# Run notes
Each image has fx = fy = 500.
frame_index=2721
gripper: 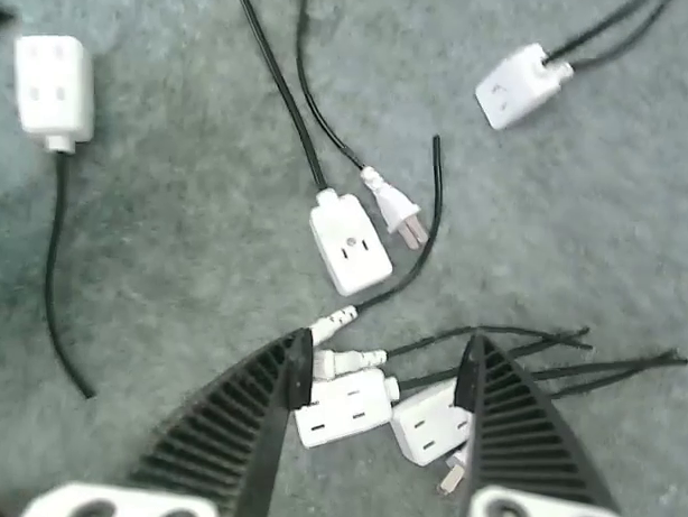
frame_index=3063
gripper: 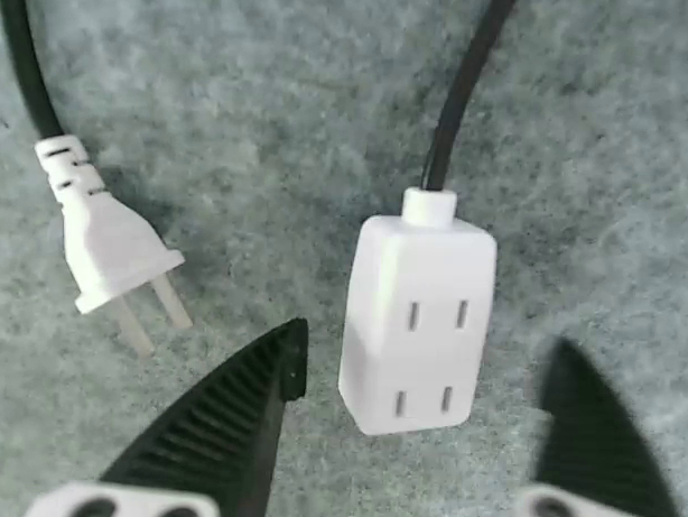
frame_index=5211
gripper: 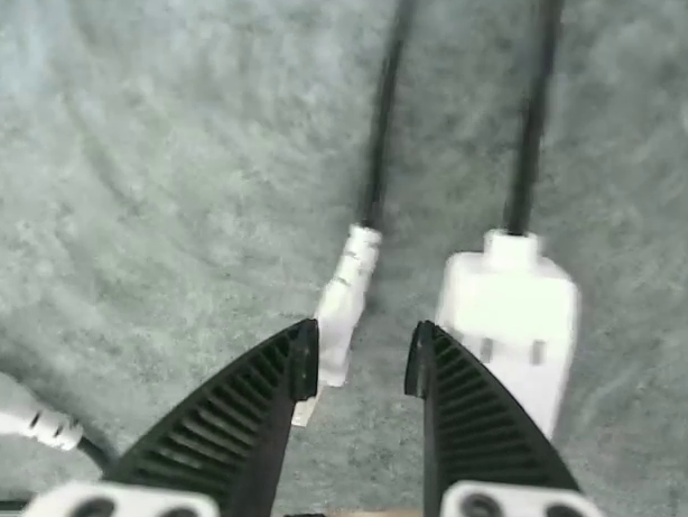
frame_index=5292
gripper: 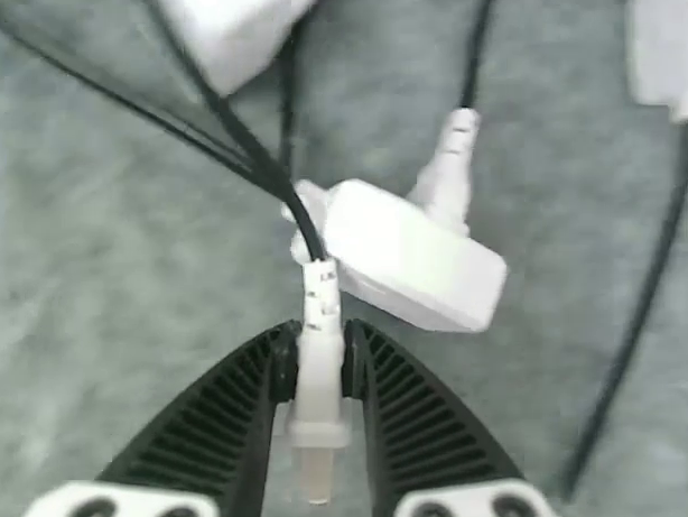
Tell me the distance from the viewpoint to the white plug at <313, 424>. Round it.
About 0.12 m.

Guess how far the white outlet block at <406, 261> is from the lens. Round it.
About 0.12 m.

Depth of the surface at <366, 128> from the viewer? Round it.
About 0.15 m.

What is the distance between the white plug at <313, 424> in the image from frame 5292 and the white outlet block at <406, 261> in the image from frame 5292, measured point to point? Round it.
About 0.04 m.

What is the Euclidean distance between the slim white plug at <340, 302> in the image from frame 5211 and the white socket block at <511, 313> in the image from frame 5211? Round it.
About 0.04 m.

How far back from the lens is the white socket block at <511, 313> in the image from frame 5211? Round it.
About 0.12 m.

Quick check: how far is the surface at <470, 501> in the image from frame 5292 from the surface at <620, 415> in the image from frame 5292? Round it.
About 0.14 m.

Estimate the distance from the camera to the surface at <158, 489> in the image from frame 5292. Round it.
About 0.08 m.

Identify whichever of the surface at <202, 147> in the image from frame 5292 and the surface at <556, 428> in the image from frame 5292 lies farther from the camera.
The surface at <556, 428> in the image from frame 5292.

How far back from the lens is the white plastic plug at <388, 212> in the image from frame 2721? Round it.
About 0.29 m.

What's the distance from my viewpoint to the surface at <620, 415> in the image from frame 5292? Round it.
About 0.18 m.

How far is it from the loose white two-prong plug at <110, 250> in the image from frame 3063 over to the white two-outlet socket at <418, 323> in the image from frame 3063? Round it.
About 0.07 m.

